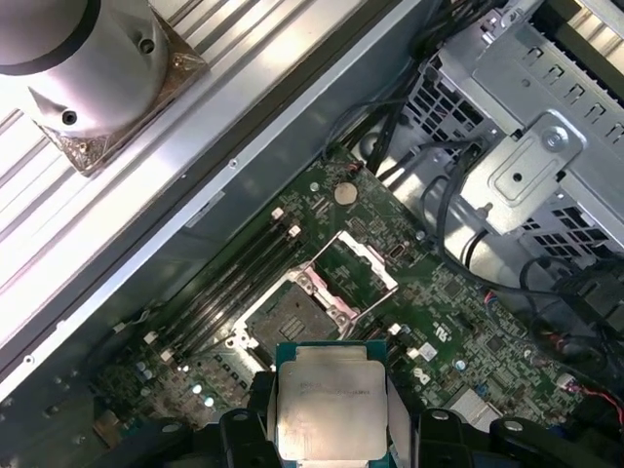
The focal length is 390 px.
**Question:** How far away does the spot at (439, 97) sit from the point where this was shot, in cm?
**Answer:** Estimated at 29.0 centimeters.

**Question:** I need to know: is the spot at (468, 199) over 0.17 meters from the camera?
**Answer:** yes

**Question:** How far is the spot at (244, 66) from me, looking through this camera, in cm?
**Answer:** The camera is 37.2 centimeters from the spot at (244, 66).

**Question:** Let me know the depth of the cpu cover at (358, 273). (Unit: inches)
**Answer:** 13.1 inches.

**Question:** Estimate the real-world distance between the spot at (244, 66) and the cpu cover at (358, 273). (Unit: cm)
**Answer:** That's roughly 22.5 centimeters.

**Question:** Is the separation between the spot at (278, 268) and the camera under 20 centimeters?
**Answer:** no

